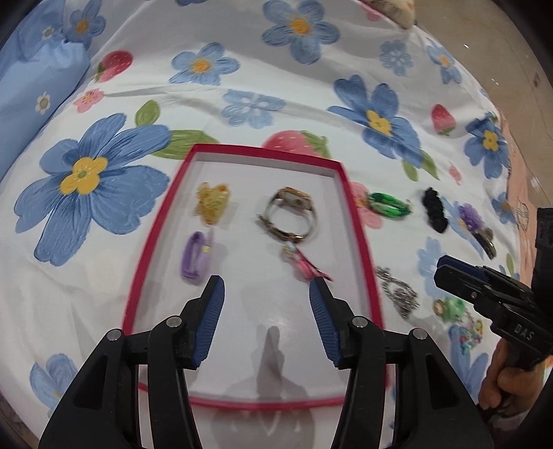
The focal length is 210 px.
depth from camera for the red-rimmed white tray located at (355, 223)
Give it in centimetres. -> The camera is 23.1 cm from the red-rimmed white tray located at (355, 223).
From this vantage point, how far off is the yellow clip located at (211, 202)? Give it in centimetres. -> It's about 21.8 cm away.
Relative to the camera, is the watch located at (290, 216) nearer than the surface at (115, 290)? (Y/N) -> N
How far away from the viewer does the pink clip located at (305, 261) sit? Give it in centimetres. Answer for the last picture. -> 19.9 cm.
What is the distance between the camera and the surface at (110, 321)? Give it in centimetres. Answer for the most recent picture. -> Depth: 14.0 cm.
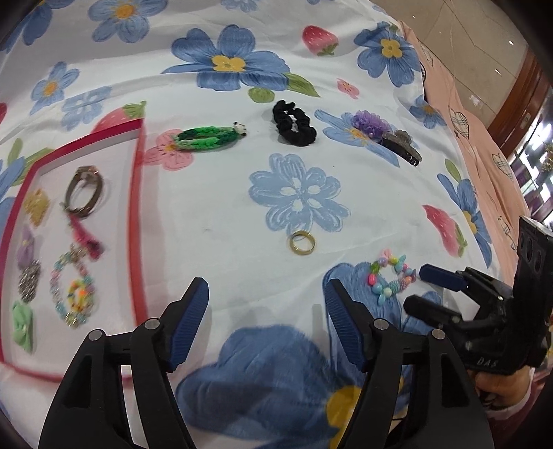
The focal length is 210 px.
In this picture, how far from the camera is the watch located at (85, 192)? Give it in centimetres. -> Roughly 18.0 cm from the viewpoint.
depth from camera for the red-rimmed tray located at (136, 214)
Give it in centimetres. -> Around 16.1 cm.
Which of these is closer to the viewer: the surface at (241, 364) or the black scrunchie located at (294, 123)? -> The closer one is the surface at (241, 364).
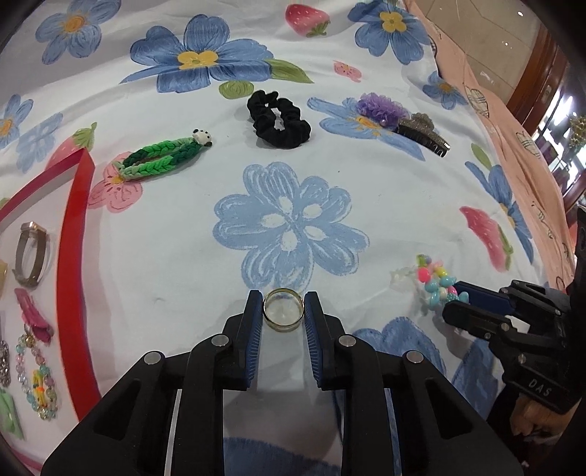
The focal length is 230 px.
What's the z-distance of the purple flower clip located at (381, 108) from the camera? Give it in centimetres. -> Close to 27.0 cm.
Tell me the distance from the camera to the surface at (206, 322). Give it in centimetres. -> Somewhere near 11.9 cm.
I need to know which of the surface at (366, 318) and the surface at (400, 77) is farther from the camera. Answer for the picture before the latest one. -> the surface at (400, 77)
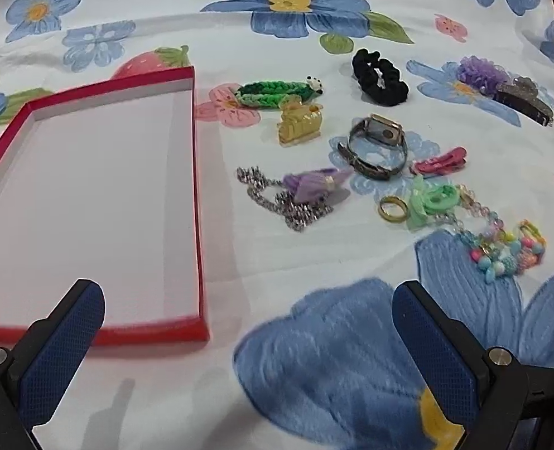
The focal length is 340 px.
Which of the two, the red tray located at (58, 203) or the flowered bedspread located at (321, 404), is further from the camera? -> I'd go with the red tray.
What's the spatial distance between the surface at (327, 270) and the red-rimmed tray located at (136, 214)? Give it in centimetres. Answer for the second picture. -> ~17.5 cm
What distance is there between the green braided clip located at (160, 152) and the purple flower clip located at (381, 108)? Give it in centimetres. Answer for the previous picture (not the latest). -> Close to 29.8 cm.
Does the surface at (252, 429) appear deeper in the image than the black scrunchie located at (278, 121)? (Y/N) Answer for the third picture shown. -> N
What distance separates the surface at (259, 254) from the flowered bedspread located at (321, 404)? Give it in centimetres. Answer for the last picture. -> Close to 10.2 cm.
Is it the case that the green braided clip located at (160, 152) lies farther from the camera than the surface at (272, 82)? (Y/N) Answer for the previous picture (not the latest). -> N
